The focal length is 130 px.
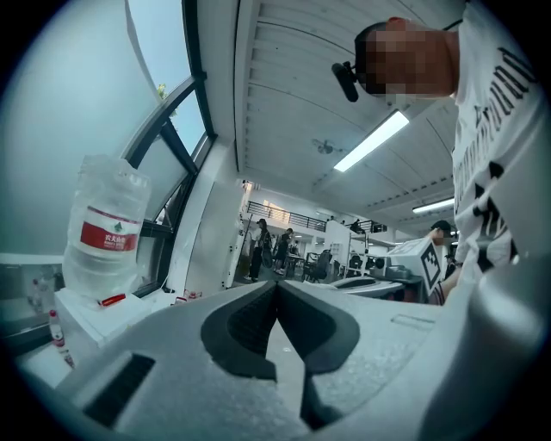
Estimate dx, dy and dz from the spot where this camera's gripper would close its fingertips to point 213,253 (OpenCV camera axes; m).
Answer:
(-0.749, 0.392, 1.366)

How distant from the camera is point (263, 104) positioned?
1.451m

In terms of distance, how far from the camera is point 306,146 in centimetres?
208.9

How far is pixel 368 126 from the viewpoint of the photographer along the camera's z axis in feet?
4.339

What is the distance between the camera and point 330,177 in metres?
2.629

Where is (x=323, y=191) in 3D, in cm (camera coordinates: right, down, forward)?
(134.7, -71.4, 345.8)

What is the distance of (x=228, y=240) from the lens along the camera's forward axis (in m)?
1.548

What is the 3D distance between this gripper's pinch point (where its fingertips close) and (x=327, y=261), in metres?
3.785

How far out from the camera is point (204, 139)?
1.673 metres

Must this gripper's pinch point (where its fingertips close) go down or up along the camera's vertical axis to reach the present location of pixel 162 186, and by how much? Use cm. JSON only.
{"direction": "up", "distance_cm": 38.7}

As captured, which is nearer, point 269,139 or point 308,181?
point 269,139

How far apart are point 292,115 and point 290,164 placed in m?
1.163

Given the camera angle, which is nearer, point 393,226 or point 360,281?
point 360,281

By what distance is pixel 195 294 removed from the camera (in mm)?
1230

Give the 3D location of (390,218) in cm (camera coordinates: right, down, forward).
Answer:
(414.4, 3.9, 377.0)

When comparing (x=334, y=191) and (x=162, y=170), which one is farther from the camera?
(x=334, y=191)

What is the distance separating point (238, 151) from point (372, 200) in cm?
368.8

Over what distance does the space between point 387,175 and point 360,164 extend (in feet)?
2.311

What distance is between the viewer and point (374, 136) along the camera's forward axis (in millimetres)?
1129

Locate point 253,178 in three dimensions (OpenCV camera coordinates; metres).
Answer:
(-0.535, -0.976, 3.195)

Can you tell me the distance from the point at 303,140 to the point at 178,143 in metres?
1.799

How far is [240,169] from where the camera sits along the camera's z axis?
2.985m

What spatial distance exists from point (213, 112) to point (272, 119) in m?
0.836

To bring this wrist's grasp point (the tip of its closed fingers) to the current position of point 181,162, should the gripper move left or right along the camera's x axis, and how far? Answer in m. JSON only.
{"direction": "left", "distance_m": 1.087}

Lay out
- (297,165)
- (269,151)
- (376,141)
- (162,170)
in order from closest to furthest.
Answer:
(162,170), (376,141), (269,151), (297,165)

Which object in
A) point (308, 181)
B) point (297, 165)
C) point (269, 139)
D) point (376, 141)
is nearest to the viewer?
point (376, 141)

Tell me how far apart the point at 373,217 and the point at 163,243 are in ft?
17.139
